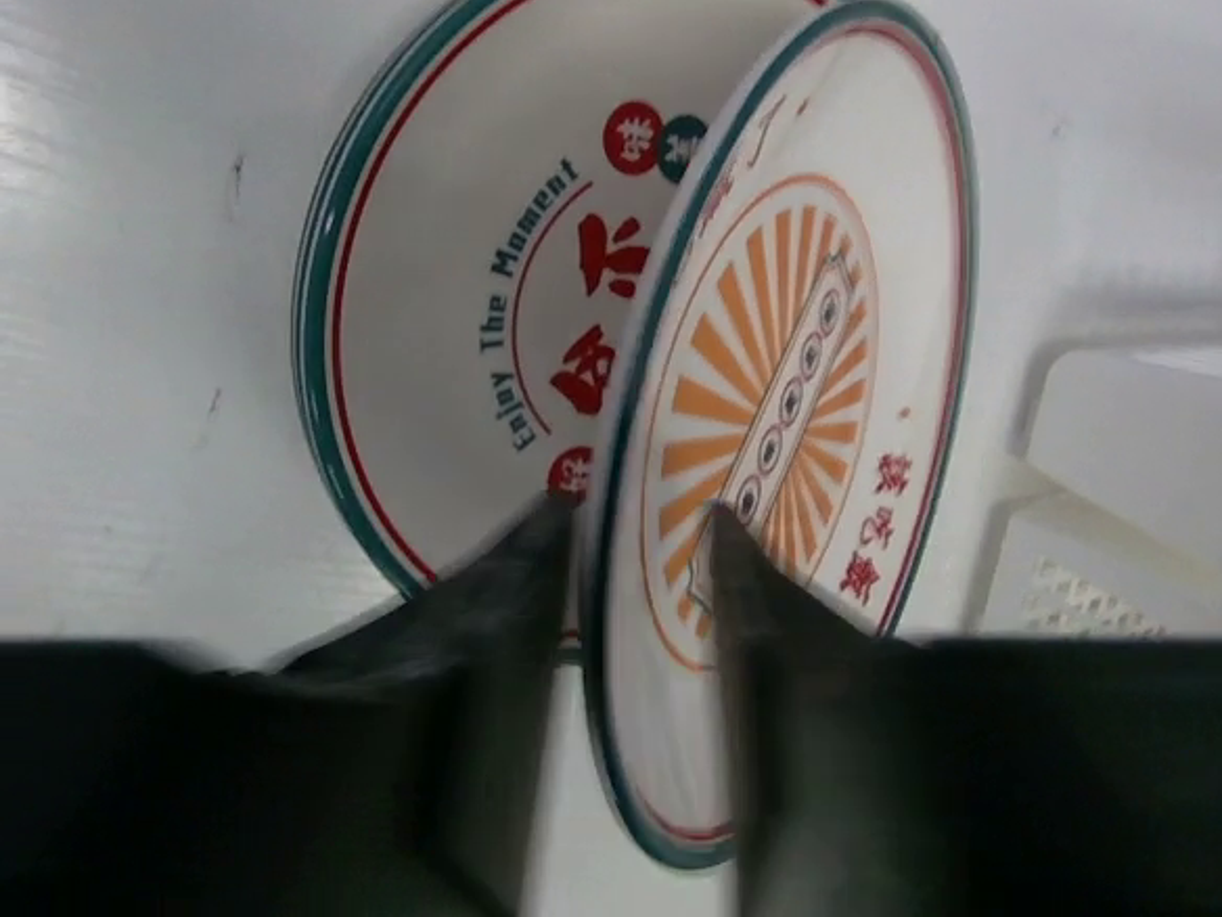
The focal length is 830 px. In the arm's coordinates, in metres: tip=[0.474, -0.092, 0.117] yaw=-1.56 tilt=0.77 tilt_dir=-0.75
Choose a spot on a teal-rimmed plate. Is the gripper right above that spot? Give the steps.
Teal-rimmed plate: at (450, 310)
Where the gripper would land: (483, 402)
Offset right in the image ≈ -0.007 m
Offset up in the image ≈ 0.024 m
Image right, in the arm's axes = (cos(yaw), sin(yaw)) = (cos(-1.56), sin(-1.56)) = (0.011, -1.000)
Image up, in the arm's axes = (-sin(yaw), cos(yaw)) = (1.000, 0.011)
Move = offset right * image right + offset up * image up = -0.007 * (0.011, -1.000) + 0.024 * (1.000, 0.011) = (0.024, 0.007) m
Target = tip + move = (0.474, -0.092) + (0.024, 0.007) = (0.498, -0.085) m
Length of the move = sqrt(0.024^2 + 0.007^2) = 0.025 m
Lined up (within 0.02 m)? 0.025 >= 0.02, so no
